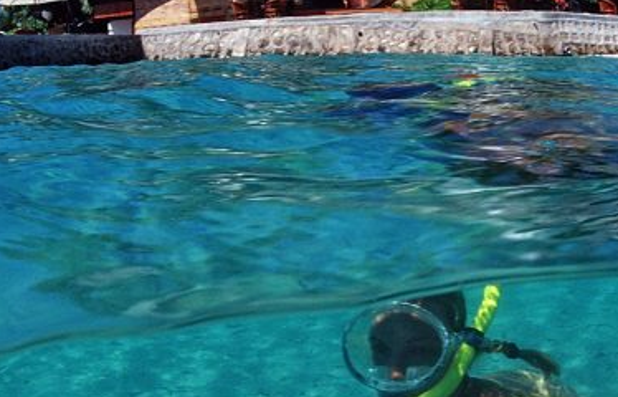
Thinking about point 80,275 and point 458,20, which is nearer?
point 80,275

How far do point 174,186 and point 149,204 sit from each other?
1.28 ft

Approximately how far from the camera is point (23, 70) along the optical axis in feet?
55.2

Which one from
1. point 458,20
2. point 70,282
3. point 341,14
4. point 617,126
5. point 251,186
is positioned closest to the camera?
point 70,282

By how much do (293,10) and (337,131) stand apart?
20888 mm

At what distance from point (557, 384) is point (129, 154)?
4.35 meters

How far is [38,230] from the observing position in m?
6.04

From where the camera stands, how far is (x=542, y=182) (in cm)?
679

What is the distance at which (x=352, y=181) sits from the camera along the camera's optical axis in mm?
6884

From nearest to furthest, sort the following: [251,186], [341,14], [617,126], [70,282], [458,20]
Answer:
[70,282] → [251,186] → [617,126] → [458,20] → [341,14]

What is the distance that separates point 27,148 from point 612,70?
1149 cm

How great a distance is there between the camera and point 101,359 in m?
7.21

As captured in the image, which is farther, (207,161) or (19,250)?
(207,161)

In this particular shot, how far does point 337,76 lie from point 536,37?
8.66 metres

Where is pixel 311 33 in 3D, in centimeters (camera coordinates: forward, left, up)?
(2239, -6, 360)

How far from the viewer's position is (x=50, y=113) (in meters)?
9.89

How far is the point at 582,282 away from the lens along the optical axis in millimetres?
7134

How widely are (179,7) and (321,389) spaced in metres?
30.5

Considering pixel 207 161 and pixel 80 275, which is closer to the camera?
pixel 80 275

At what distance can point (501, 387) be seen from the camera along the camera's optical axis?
3835 mm

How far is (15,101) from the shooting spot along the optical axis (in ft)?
36.5

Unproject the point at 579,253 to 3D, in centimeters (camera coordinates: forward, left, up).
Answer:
(608, -164, -34)

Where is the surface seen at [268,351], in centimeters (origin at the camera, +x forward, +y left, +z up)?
(766, 31, -116)
